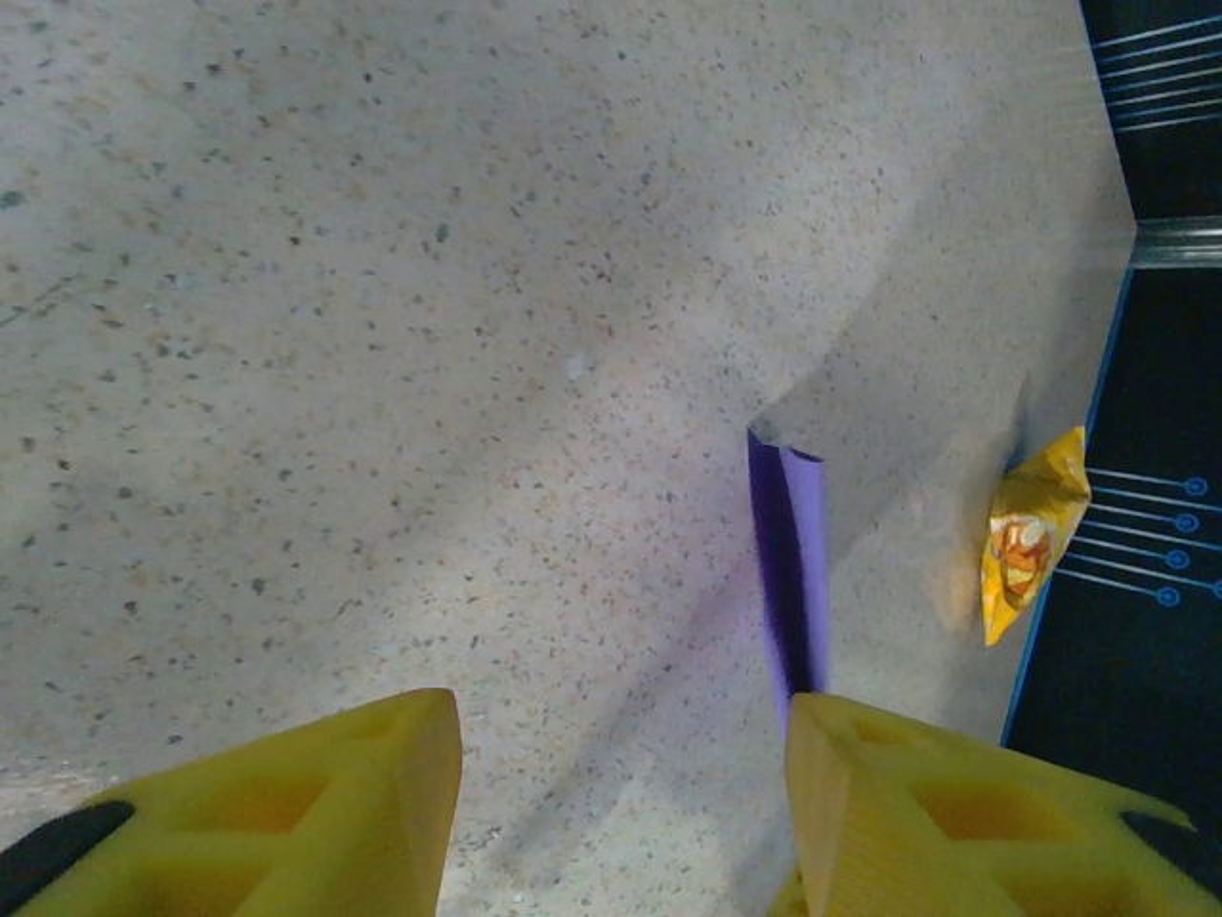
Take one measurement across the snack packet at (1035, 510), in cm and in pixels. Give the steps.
Actual size ~ 15.8 cm
Edge pixels: (983, 615), (1077, 427)
Apparent size = sqrt((1077 - 983)**2 + (615 - 427)**2) = 210 px
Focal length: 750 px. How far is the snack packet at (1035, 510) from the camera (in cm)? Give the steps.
Depth = focal length * actual size / apparent size = 750 * 15.8 / 210 = 56.4 cm
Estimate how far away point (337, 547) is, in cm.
19.9
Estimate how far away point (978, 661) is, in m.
0.611
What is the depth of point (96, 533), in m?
0.160
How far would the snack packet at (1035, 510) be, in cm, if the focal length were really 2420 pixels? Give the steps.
Depth = focal length * actual size / apparent size = 2420 * 15.8 / 210 = 182.1 cm
